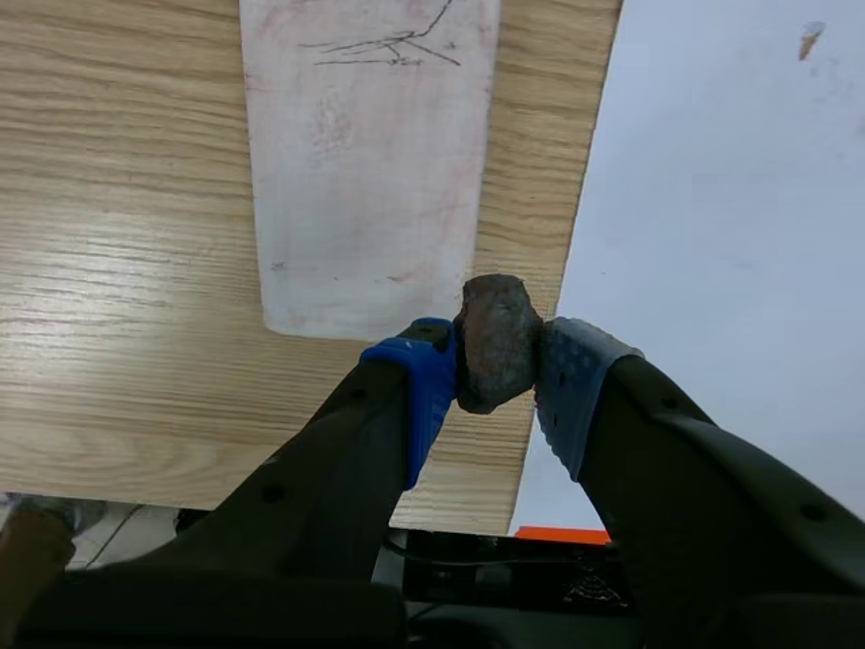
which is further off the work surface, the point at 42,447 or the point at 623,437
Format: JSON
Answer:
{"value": "point at 623,437"}
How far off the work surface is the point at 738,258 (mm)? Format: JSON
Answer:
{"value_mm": 0}
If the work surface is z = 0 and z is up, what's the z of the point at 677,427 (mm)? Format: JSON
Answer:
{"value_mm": 88}
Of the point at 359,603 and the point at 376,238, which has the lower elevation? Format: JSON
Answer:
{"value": "point at 376,238"}
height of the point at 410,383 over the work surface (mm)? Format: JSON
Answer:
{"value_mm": 64}
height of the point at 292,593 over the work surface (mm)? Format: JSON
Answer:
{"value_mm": 125}
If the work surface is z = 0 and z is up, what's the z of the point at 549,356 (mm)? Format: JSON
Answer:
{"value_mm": 48}
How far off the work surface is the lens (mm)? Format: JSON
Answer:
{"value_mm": 159}
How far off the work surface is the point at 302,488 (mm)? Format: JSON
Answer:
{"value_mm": 102}
